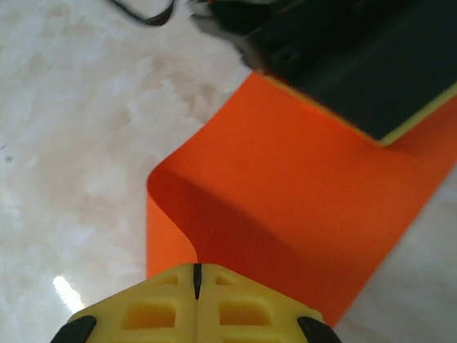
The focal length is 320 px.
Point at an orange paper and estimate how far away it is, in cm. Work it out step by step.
Position in the image: (279, 196)
Edge pixels: (149, 181), (416, 214)
Apparent size = √((416 − 149)² + (214 − 181)²) = 269 px
Real size ≈ 11.7 cm
Distance = focal length × real size ÷ apparent size = 320 × 11.7 ÷ 269 = 13.9 cm
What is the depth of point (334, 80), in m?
0.09
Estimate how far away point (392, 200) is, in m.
0.13
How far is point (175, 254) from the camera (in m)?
0.14
